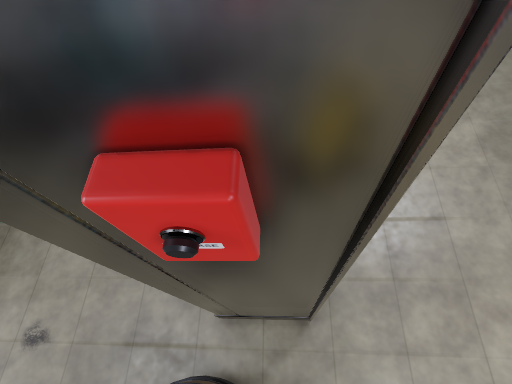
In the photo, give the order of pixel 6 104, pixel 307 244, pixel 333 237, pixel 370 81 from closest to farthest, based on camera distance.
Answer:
pixel 370 81
pixel 6 104
pixel 333 237
pixel 307 244

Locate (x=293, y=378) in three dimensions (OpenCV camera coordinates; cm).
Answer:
(15.5, 77.3, 120.6)

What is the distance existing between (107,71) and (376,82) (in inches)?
5.05

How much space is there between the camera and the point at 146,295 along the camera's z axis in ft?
4.70

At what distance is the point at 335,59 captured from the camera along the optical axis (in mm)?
129

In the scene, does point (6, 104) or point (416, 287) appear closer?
point (6, 104)

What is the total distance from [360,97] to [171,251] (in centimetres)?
15.5

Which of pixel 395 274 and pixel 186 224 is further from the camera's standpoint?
pixel 395 274

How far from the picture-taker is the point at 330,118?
0.531ft

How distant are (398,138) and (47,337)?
178.2 cm

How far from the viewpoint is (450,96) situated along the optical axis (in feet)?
0.44

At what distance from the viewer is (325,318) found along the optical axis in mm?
1298

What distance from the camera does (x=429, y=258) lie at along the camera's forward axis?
53.89 inches

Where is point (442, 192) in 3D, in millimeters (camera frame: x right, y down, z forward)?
(971, 3, 1515)

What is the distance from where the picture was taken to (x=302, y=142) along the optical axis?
0.595 ft

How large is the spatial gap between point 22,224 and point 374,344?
4.366 ft

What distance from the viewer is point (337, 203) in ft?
0.84

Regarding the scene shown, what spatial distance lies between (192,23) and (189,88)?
0.113ft

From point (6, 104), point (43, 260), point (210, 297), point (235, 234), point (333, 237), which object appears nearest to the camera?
point (6, 104)

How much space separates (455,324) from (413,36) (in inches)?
58.96

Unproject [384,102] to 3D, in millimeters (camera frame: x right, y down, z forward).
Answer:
(66, -46, 150)

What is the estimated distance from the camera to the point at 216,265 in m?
0.47

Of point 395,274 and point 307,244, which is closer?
point 307,244
